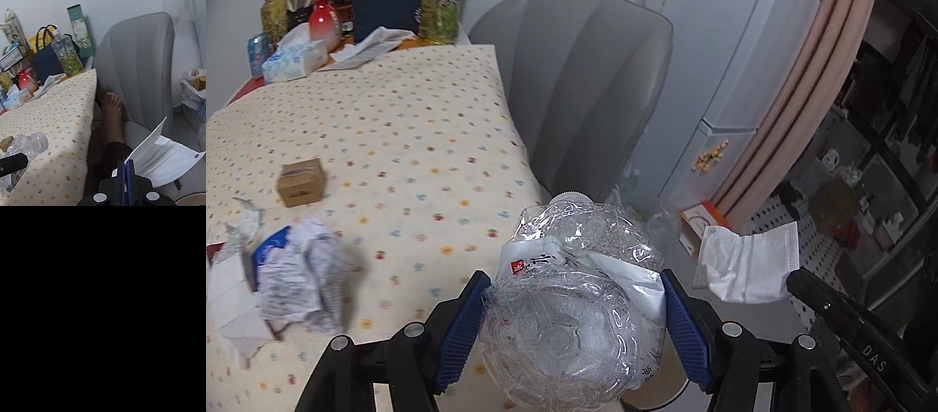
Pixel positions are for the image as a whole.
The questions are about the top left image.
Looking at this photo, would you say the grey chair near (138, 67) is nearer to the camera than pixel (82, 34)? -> yes
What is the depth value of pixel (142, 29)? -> 55.0 cm
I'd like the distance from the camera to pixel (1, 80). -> 91.1 cm
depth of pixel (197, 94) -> 87.0 cm
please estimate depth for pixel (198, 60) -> 107.5 cm
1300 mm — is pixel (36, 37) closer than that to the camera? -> yes
